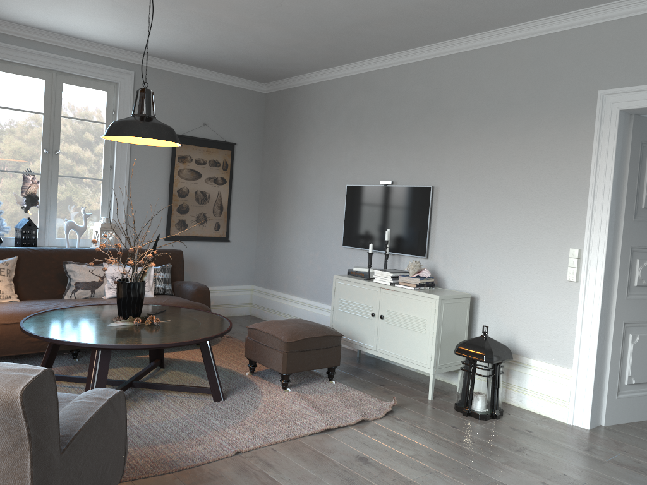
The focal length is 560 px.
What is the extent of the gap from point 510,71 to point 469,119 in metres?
0.47

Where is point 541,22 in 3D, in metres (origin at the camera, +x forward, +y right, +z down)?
(3.92, 1.52, -1.51)

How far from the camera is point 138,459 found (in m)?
2.76

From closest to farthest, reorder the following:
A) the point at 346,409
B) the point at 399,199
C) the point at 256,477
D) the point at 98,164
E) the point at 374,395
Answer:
1. the point at 256,477
2. the point at 346,409
3. the point at 374,395
4. the point at 399,199
5. the point at 98,164

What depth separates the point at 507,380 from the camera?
4.07m

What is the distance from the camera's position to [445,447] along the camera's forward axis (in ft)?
10.5

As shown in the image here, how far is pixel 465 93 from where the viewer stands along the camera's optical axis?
4.46 meters

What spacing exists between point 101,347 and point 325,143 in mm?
3399

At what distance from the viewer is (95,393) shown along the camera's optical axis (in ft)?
6.93

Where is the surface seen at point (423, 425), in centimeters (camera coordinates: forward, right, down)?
(352, 63, 117)

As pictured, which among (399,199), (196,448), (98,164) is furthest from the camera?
(98,164)

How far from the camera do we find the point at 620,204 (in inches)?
144

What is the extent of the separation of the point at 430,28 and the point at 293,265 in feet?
9.57

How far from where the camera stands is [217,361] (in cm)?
458

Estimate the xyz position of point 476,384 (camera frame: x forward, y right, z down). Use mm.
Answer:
(3725, 1019, 971)

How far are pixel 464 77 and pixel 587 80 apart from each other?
1.02 m

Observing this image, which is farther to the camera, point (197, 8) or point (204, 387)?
point (197, 8)

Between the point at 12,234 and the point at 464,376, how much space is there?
4122 mm

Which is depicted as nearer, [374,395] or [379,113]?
[374,395]

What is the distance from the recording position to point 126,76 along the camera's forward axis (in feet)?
18.3

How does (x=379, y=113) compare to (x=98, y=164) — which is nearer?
(x=379, y=113)

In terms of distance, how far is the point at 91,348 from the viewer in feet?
10.1

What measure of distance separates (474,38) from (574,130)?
1.13 m
